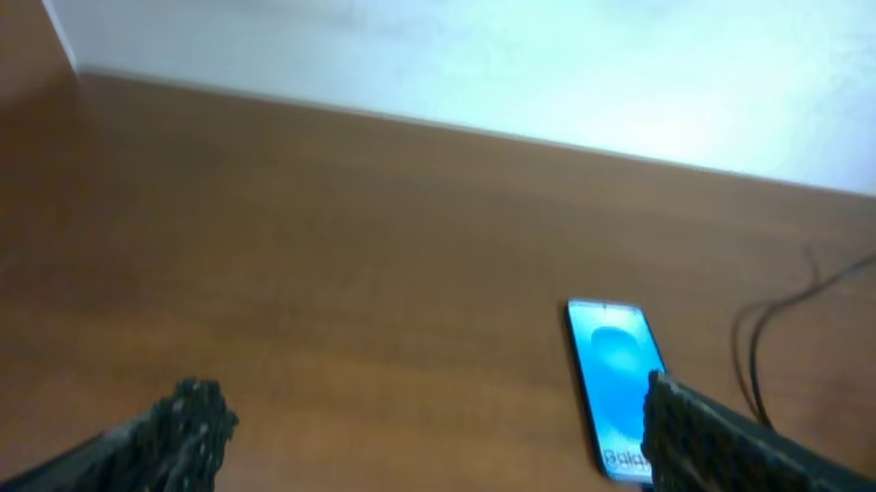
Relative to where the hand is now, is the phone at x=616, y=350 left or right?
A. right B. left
A.
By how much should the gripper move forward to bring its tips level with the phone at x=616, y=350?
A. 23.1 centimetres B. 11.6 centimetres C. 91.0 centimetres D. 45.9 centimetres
A.
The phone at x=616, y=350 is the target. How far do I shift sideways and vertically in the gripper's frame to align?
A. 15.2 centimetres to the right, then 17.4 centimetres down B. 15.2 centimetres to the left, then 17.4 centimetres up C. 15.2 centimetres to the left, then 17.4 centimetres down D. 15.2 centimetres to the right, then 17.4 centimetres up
A.
